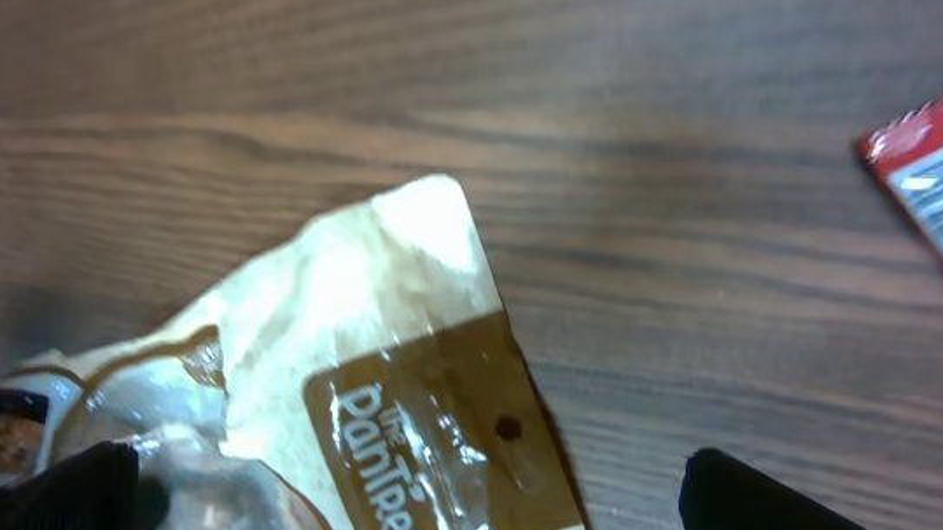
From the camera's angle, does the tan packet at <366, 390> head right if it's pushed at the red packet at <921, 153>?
yes
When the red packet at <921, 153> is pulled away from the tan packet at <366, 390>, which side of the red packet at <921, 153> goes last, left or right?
left
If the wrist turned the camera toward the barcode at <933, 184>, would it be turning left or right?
right
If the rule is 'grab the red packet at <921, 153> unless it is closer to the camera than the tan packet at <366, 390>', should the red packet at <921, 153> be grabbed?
no
